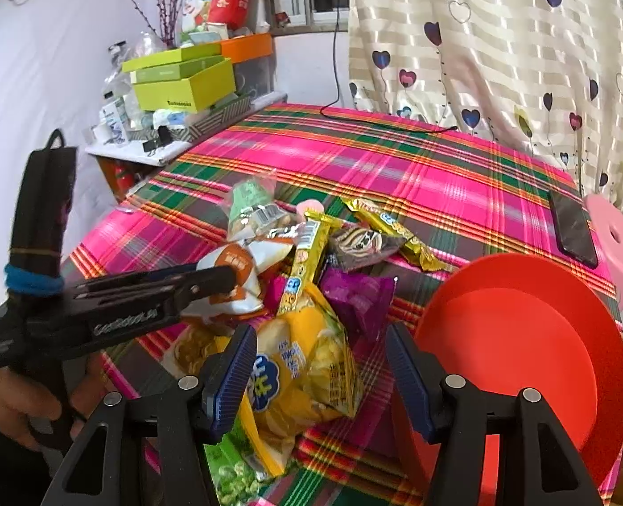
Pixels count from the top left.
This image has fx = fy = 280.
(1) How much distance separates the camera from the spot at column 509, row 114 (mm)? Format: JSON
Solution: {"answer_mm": 416}
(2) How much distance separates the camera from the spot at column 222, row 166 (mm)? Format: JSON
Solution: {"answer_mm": 422}
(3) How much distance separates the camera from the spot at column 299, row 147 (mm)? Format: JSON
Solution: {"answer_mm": 444}
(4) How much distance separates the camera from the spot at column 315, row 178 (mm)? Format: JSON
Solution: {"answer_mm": 369}
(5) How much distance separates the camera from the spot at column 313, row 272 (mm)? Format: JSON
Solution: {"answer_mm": 217}
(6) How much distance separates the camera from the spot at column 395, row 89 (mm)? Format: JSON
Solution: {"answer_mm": 543}
